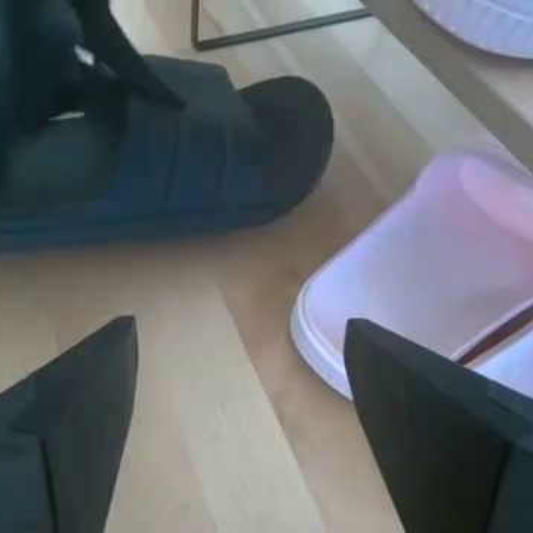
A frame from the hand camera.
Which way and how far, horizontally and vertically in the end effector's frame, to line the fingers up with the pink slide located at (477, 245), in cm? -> Right: 15.1 cm, then down: 3.2 cm.
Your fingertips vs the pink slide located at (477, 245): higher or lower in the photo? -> Lower.
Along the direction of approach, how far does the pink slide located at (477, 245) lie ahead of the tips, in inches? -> 6.6 in.
